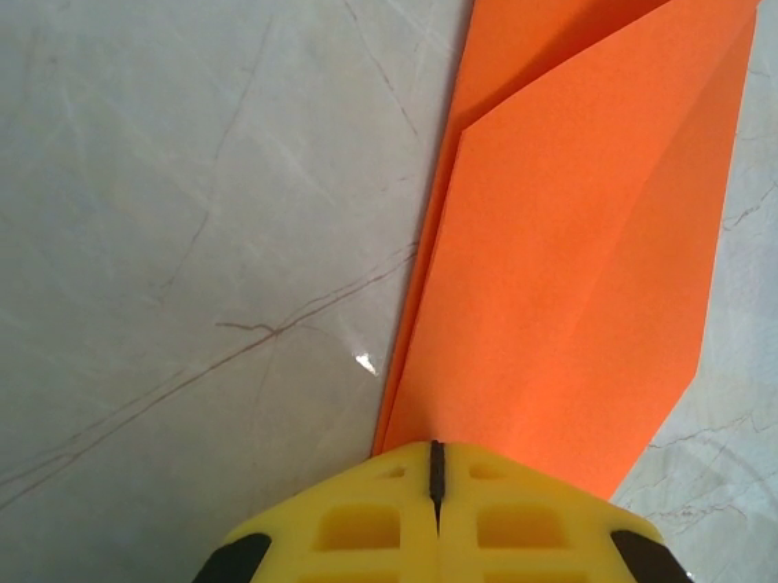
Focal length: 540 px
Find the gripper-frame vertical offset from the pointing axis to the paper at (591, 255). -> You'd move 2.7 cm up.
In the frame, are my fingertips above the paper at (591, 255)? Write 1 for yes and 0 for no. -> 0.
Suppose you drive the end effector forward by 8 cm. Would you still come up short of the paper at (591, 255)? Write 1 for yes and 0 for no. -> 0
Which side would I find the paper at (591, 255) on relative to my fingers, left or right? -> The paper at (591, 255)? right.
